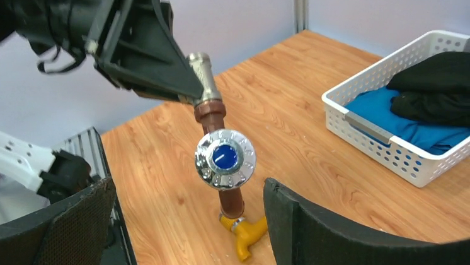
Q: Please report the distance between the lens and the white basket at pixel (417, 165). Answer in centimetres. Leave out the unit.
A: 39.0
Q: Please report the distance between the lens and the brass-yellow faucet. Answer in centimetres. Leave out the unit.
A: 42.0
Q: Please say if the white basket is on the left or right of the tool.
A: right
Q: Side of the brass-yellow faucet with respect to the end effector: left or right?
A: right
